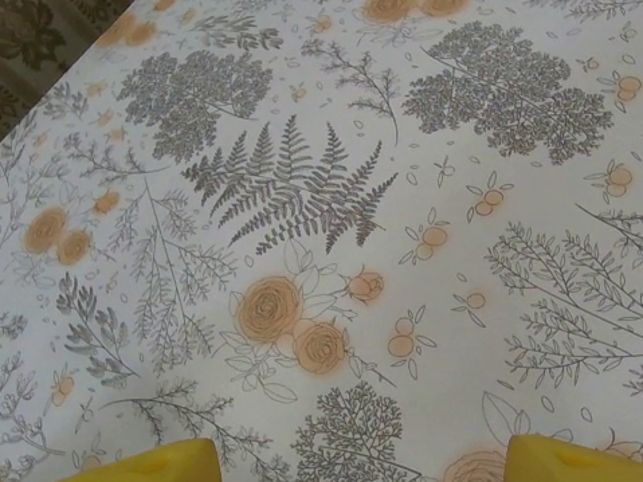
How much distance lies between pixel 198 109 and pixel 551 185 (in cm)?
26.4

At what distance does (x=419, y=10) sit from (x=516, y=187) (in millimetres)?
166

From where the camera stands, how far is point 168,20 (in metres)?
0.49

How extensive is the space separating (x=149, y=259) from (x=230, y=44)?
19.2cm

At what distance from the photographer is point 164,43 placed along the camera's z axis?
469mm

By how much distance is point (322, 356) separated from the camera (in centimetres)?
26.6

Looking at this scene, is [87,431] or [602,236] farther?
[87,431]

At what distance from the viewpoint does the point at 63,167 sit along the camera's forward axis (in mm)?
438

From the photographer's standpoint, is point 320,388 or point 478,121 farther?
point 478,121

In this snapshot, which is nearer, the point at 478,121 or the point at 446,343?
the point at 446,343

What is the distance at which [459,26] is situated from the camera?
34.1 centimetres

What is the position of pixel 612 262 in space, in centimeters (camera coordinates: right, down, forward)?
(13.4, 1.0, 23.1)

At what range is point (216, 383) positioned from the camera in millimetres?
283

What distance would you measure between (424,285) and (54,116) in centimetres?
38.6

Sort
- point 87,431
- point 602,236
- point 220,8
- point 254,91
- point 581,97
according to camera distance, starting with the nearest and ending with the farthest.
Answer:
point 602,236
point 581,97
point 87,431
point 254,91
point 220,8

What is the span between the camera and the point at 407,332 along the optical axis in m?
0.25

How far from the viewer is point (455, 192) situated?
0.926ft

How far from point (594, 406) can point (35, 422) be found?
0.31m

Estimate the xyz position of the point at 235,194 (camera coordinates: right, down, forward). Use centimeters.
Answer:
(-5.5, -3.0, 34.6)

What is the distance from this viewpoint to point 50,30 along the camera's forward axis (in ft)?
1.84

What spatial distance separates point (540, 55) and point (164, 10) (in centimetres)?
35.0

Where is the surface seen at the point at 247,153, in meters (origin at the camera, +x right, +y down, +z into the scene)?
(-0.049, -0.058, 0.360)

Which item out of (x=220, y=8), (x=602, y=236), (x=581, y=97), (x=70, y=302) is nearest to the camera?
(x=602, y=236)
